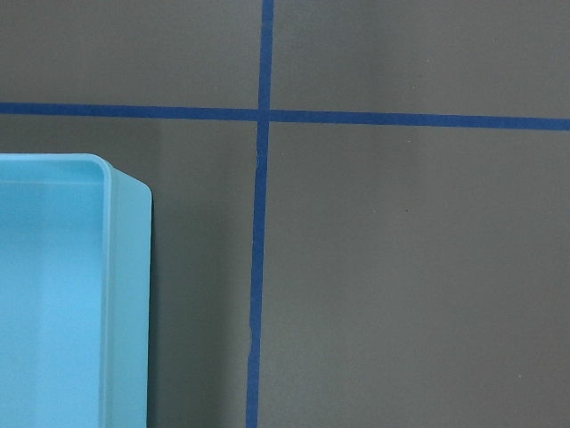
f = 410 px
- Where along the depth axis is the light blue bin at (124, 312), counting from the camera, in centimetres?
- Depth: 29.3 centimetres.
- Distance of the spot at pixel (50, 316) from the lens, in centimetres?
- Around 36.2 centimetres.
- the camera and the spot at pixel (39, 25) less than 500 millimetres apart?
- Yes.
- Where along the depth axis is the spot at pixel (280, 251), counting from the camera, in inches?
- The spot at pixel (280, 251) sits about 14.4 inches away.
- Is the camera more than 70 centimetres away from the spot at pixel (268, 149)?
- No.
